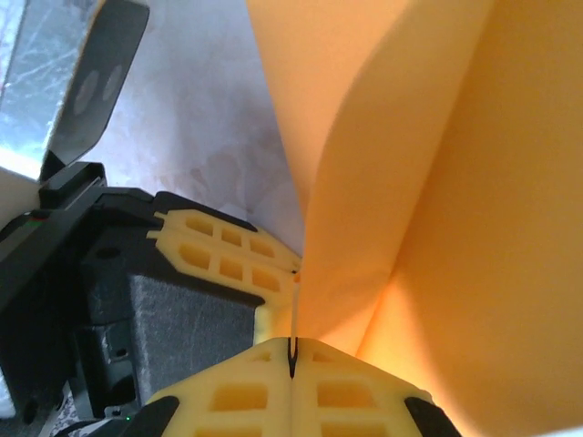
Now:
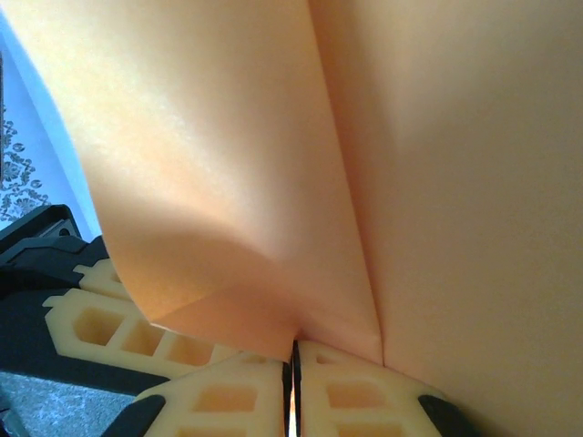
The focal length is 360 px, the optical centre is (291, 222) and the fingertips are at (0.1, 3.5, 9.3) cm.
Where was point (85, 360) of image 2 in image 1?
[198, 277]
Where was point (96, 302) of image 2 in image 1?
[188, 238]
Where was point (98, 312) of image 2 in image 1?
[192, 245]
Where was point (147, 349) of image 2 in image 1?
[236, 276]
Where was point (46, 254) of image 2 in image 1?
[127, 200]
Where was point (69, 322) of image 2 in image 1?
[175, 251]
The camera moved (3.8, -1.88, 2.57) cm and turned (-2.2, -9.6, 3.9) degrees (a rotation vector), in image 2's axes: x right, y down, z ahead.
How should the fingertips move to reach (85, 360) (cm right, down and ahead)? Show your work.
Match in image 1: (198, 277)
Lens distortion: small
Without the rotation = (198, 277) rotated by (2.2, 9.6, -3.9) degrees = (264, 266)
Parallax in x = 264 − 85 = 179 px
Pixels from centre = 264 − 291 = -27 px
Depth = (focal length × move right − pixels from centre × move ahead) / parallax = (360 × 3.8 − (-27) × 2.57) / 179 = (1368 − (-69.39)) / 179 = 1437.39 / 179 = 8.0 cm
Right of the camera = (x − centre x) × depth / focal length = (85 − 291) × 8.0 / 360 = -4.6 cm
Down from the camera = (y − centre y) × depth / focal length = (360 − 222) × 8.0 / 360 = 3.1 cm
From the fingertips = (right, down, depth) − fingertips = (-4.6, 3.1, 8.0) − (0.1, 3.5, 9.3) = (-4.7, -0.4, -1.3) cm
Is that point where the fingertips would close? maybe
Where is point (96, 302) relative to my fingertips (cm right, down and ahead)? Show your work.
Match in image 1: (188, 238)
Lens distortion: small
Without the rotation = (188, 238) rotated by (2.2, 9.6, -3.9) degrees = (252, 229)
Parallax in x = 252 − 96 = 156 px
Pixels from centre = 252 − 291 = -39 px
Depth = (focal length × move right − pixels from centre × move ahead) / parallax = (360 × 3.8 − (-39) × 2.57) / 156 = (1368 − (-100.23)) / 156 = 1468.23 / 156 = 9.4 cm
Right of the camera = (x − centre x) × depth / focal length = (96 − 291) × 9.4 / 360 = -5.1 cm
Down from the camera = (y − centre y) × depth / focal length = (302 − 222) × 9.4 / 360 = 2.1 cm
From the fingertips = (right, down, depth) − fingertips = (-5.1, 2.1, 9.4) − (0.1, 3.5, 9.3) = (-5.2, -1.4, 0.1) cm
Is that point where the fingertips would close? no
